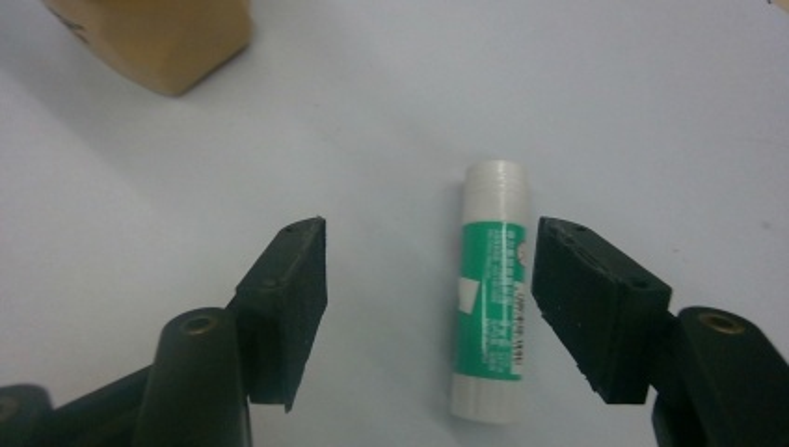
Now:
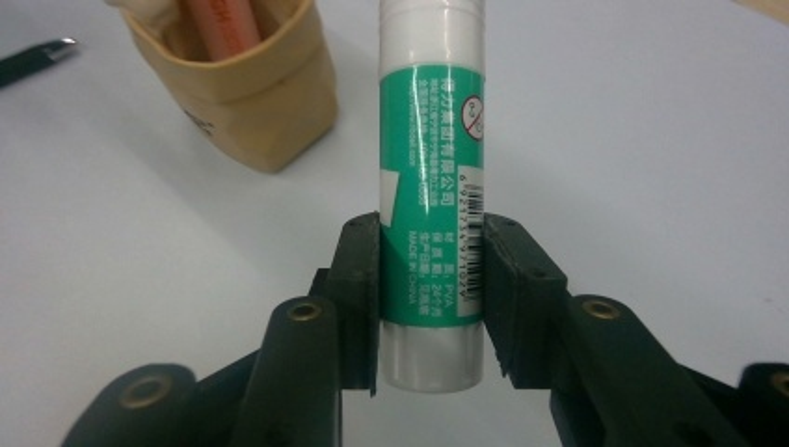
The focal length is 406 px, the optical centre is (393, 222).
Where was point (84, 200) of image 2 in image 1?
out of view
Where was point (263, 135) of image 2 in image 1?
[153, 46]
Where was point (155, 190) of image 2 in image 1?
[21, 109]
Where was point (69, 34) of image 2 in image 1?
out of view
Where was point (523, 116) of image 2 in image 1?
[464, 48]
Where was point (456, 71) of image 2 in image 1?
moved
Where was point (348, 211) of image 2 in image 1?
[264, 145]
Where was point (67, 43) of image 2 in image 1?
out of view
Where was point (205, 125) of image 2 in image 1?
[75, 28]
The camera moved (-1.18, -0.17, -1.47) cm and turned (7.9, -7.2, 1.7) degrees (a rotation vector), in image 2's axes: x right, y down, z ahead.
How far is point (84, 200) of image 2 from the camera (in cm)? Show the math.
Same point in image 1: out of view, so can't triangulate
Depth ≈ 20.1 cm
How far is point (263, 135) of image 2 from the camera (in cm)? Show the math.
Same point in image 1: (153, 46)
Lens distortion: small
With the camera's turn undone = (153, 46) rotated by (-7.9, 7.2, -1.7) degrees = (223, 123)
Disparity in x = 223 - 263 = -40 px
Pixels from centre = 223 - 393 = -170 px
Depth = (focal length · move right - pixels from centre · move ahead) / disparity = (406 · (-1.18) - (-170) · (-1.47)) / (-40) = (-479.08 - 249.9) / (-40) = -728.98 / (-40) = 18.2 cm
